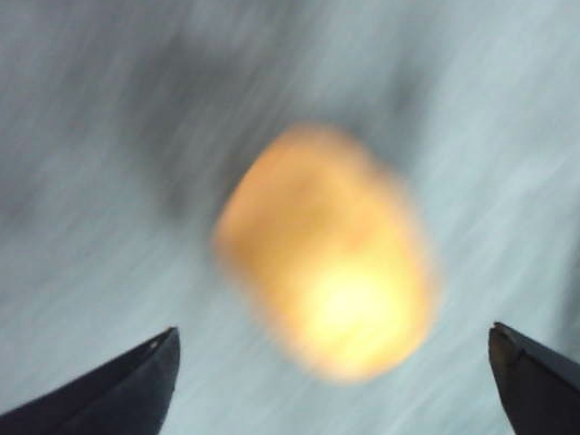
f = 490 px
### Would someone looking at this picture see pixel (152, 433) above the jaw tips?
No

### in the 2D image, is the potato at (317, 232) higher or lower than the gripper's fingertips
Higher

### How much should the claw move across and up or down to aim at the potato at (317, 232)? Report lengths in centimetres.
Left by 0.6 cm; up by 2.2 cm

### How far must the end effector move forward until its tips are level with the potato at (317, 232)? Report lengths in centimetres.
Roughly 2.7 cm

